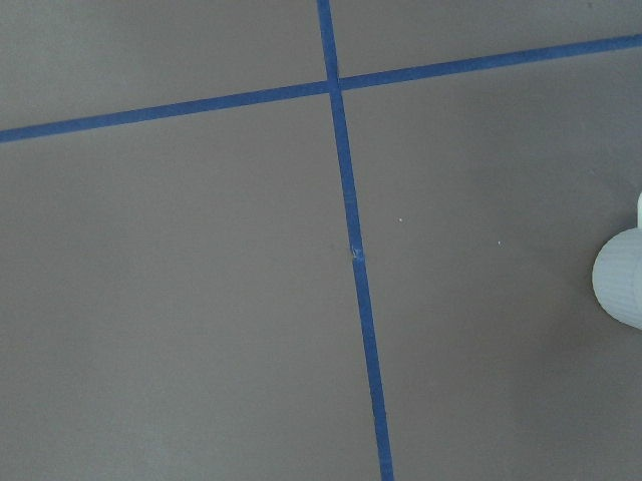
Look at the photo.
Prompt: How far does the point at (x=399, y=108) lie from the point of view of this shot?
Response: 14.5 in

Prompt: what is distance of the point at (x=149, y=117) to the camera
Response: 14.8 in

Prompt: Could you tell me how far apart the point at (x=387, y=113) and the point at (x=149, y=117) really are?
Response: 7.5 in

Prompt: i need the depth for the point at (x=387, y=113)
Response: 14.5 in

